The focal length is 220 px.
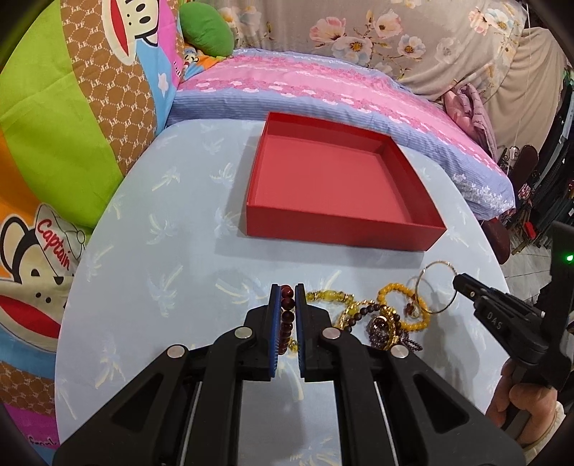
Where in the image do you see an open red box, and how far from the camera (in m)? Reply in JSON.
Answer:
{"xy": [323, 179], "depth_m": 0.321}

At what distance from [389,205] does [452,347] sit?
22.4 centimetres

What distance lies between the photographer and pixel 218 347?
62 mm

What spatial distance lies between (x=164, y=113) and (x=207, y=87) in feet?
0.470

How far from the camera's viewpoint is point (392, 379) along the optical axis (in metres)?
0.050

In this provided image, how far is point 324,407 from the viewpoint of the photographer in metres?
0.144

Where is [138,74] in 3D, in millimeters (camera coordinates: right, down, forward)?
(-263, -280, 246)

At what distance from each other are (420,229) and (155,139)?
47.6cm

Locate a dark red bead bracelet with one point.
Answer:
(287, 315)

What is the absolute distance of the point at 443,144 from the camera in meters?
0.498

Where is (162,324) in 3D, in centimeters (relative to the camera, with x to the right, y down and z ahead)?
(-11.5, 8.5, 16.8)

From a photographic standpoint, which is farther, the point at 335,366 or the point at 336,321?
the point at 336,321

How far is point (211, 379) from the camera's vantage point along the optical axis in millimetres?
48

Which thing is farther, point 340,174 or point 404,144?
point 404,144

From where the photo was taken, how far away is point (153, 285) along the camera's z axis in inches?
7.44

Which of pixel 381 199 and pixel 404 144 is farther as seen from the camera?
pixel 404 144

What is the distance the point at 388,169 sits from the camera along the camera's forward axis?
1.225 feet

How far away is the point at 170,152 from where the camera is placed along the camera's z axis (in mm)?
322

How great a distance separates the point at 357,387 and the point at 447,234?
0.353m
